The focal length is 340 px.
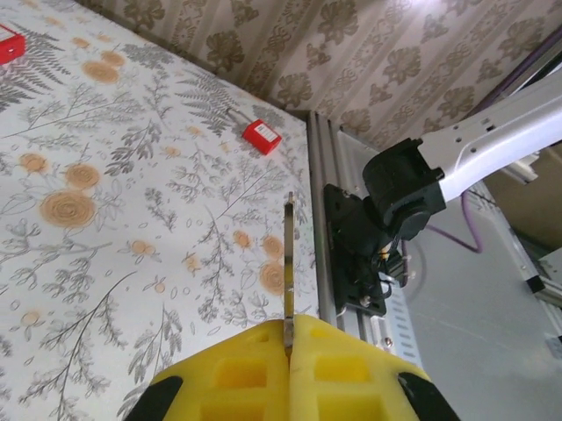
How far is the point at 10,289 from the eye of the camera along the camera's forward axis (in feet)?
0.76

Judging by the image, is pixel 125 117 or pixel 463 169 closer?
pixel 463 169

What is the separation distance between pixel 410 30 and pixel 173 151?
1.443 ft

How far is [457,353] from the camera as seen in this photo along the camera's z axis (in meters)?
0.44

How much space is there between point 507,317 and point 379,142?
0.40 meters

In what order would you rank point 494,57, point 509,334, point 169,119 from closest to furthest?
point 169,119 < point 509,334 < point 494,57

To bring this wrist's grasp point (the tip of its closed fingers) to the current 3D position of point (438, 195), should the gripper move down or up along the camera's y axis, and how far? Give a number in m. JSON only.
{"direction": "up", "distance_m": 0.051}

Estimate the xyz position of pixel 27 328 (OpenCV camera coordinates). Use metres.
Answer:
(-0.169, 0.078, 0.224)

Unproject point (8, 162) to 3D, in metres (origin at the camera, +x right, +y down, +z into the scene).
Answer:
(-0.233, -0.041, 0.286)

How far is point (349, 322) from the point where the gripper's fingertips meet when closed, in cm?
30.3

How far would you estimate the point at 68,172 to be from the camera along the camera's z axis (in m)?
0.31

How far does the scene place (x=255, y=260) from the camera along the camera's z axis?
360 mm

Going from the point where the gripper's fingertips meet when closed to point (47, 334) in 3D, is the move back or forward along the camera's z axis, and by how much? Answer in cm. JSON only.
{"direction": "forward", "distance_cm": 13.3}

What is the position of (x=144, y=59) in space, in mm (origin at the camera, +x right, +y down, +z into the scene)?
(-198, -216, 482)

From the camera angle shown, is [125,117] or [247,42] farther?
[247,42]

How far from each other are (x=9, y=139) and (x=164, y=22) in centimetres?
35.4

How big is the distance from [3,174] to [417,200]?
1.226ft

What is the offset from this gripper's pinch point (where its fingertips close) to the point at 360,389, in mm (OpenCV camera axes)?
(12, -3, -34)

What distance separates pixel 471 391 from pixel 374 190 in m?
0.28

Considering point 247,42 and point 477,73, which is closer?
point 247,42

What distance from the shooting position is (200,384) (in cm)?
6.2

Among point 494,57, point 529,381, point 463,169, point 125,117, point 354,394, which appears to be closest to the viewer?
point 354,394

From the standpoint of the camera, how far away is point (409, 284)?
0.48 m

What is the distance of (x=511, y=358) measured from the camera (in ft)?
1.62

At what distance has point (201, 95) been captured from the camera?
0.50 metres

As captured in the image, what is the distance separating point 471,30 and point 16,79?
0.64 metres

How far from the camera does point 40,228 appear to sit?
0.875ft
